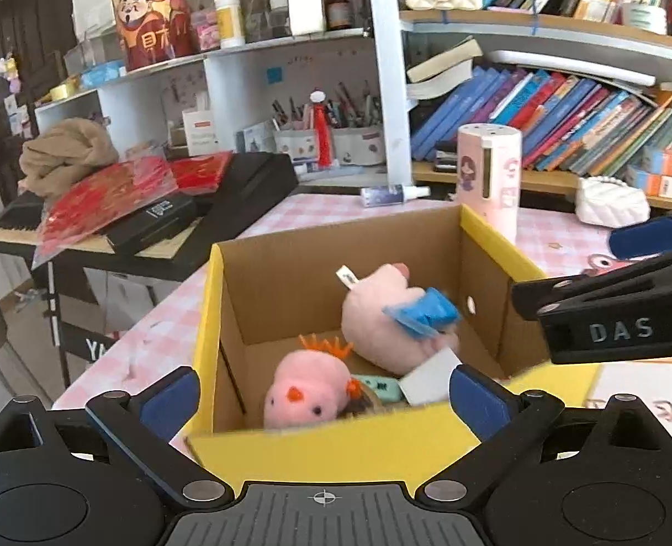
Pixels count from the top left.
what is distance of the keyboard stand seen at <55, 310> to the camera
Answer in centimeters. Looks like 108.7 centimeters.
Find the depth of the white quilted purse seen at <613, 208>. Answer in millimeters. 509 millimeters or so.
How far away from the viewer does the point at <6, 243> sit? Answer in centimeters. I'd say 77.7 centimeters.
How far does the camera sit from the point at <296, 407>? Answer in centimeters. Around 23.3 centimeters.
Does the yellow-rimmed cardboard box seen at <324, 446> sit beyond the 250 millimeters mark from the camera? no
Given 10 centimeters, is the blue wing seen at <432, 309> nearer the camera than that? no
